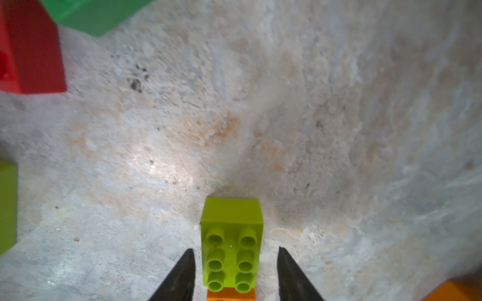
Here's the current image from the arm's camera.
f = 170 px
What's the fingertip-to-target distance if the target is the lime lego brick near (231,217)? 2.4cm
